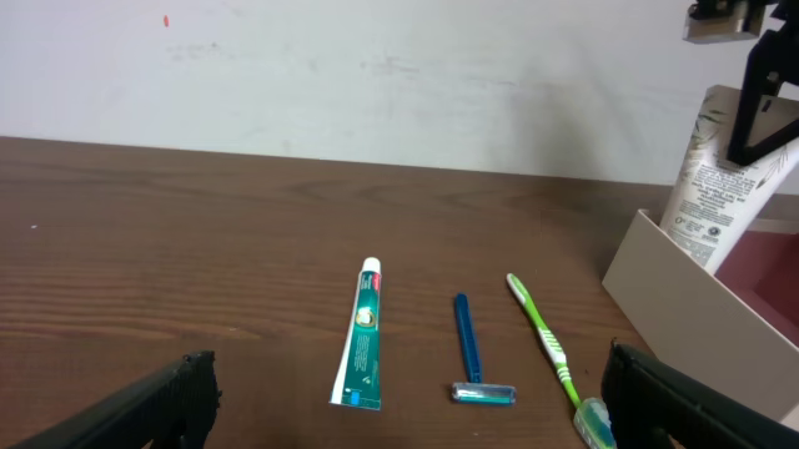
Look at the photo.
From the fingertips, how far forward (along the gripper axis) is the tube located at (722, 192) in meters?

0.219 m

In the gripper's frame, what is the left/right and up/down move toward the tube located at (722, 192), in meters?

0.246 m right, 0.041 m down

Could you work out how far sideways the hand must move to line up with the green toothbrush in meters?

0.125 m right

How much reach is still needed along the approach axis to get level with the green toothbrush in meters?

0.111 m

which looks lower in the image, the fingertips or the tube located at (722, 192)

the fingertips

